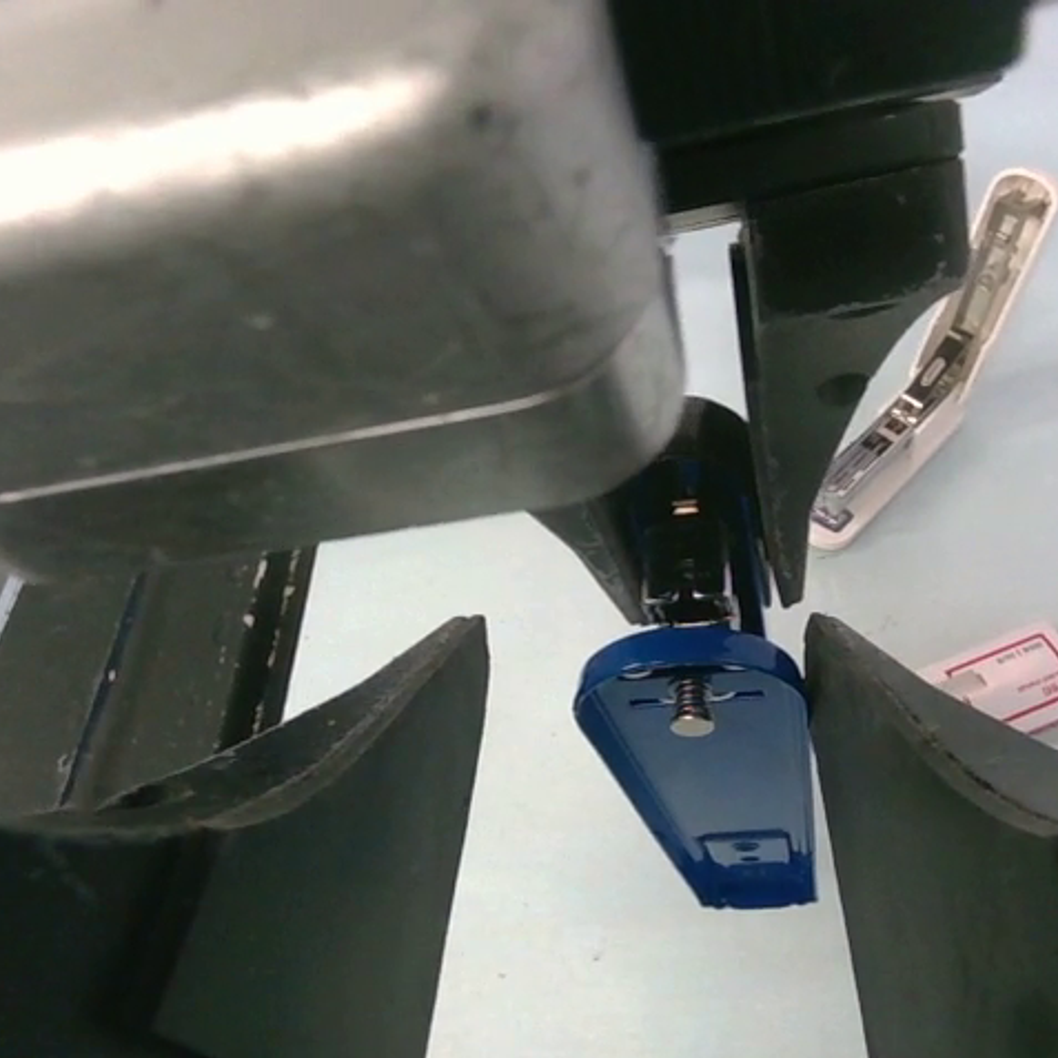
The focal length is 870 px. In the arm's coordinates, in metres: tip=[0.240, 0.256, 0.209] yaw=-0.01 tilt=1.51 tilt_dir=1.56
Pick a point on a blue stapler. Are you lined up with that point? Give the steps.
Blue stapler: pixel (704, 766)
Going straight down, the gripper lands at: (681, 899)
Gap right in the picture ≈ 0.010 m
Gap up in the picture ≈ -0.013 m, ignoring height (the point only appears above the landing spot because of the viewpoint)
Picture right, in the arm's axes = (cos(yaw), sin(yaw)) = (cos(-0.01), sin(-0.01)) = (1.000, -0.010)
Picture up, in the arm's axes = (-sin(yaw), cos(yaw)) = (0.010, 1.000)
Move = gap right × picture right + gap up × picture up = 0.010 × (1.000, -0.010) + (-0.013) × (0.010, 1.000) = (0.010, -0.013) m
Target = tip + move = (0.240, 0.256) + (0.010, -0.013) = (0.250, 0.243) m
Distance to move = √(0.010² + (-0.013)²) = 0.016 m
Lined up (within 0.02 m)? 0.016 < 0.02, so yes
